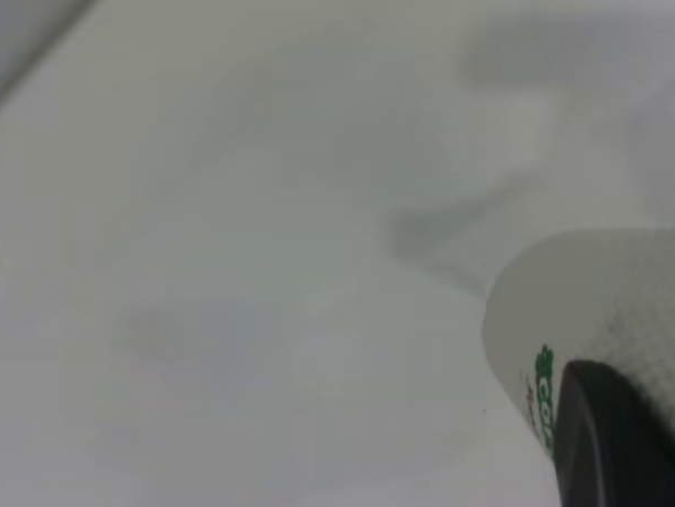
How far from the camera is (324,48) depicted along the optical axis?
0.321 m

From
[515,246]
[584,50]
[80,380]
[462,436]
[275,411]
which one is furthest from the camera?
[80,380]

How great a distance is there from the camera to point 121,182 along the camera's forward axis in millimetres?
369

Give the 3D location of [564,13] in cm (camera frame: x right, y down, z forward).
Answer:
(9.5, -10.0, 28.6)

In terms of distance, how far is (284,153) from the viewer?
337 mm

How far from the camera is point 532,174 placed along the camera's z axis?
30.2 cm

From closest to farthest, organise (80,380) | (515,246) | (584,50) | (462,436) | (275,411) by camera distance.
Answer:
(584,50)
(515,246)
(462,436)
(275,411)
(80,380)

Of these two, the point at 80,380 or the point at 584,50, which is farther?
the point at 80,380

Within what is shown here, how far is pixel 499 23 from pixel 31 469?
0.371 m

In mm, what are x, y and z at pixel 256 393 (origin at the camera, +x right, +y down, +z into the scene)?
(-44, 76, 369)

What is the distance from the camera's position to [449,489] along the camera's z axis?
34.5 cm

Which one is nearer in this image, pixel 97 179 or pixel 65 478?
pixel 97 179

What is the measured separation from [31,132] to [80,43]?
0.059 m

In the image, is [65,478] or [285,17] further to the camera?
[65,478]

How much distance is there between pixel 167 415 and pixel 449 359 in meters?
0.166

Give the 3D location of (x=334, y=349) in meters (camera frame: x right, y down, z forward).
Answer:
(-0.002, 0.050, 0.350)

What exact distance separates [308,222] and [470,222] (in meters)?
0.081

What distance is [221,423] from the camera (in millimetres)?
379

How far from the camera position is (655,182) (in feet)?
0.945

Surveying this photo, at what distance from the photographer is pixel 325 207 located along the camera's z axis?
33.6 cm

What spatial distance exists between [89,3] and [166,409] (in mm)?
220

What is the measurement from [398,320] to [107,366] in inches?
6.90

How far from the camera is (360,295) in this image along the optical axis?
1.116 feet
